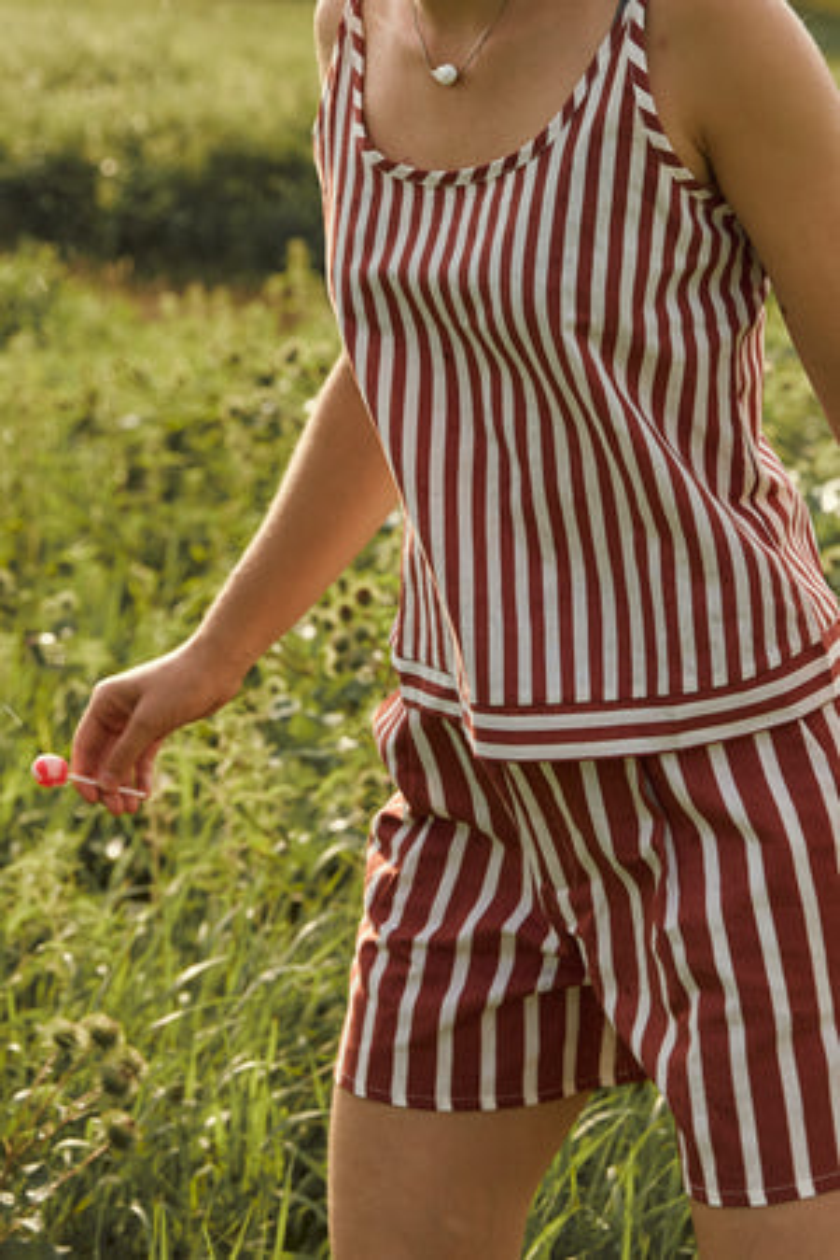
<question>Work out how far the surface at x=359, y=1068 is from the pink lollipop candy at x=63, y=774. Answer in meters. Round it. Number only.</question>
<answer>0.4</answer>
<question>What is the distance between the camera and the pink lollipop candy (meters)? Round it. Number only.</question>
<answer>2.7</answer>
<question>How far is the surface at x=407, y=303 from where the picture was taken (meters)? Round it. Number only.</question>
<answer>2.3</answer>
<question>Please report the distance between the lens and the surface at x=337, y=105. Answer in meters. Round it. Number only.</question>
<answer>2.5</answer>
